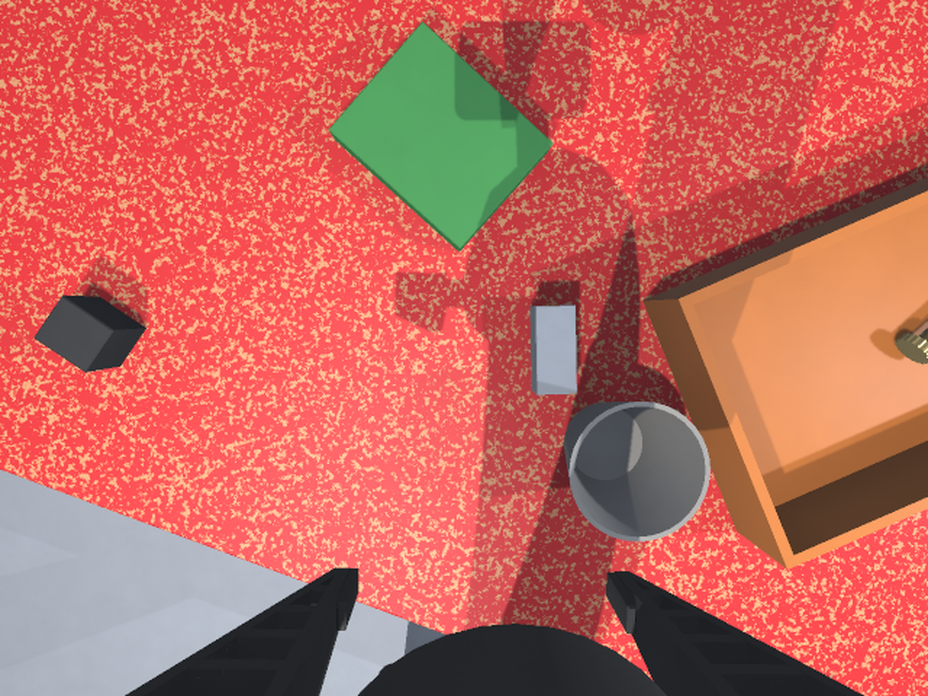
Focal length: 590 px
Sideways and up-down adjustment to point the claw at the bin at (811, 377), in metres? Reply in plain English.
For the TCP to aim directly at the bin, the required in-plane correction is 0.25m to the right and 0.03m up.

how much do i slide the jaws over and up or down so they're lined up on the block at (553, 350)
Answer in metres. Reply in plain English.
The lateral and vertical move bringing the gripper in line with the block at (553, 350) is 0.06m to the right and 0.05m up.

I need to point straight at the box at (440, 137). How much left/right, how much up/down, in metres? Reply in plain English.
The gripper is lined up with the box at (440, 137) once it moves 0.02m to the left and 0.19m up.

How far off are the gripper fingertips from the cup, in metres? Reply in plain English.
The Euclidean distance from the gripper fingertips to the cup is 0.29m.

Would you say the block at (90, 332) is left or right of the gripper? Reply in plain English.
From the hand's current position, the block at (90, 332) is to the left.

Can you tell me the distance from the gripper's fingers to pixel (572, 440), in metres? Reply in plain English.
Pixel (572, 440) is located 0.23m from the end effector's fingertips.

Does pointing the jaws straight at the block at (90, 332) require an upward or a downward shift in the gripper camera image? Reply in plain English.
To face the block at (90, 332) head-on, the arm should shift in its camera frame up.

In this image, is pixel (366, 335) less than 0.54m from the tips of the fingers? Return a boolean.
true

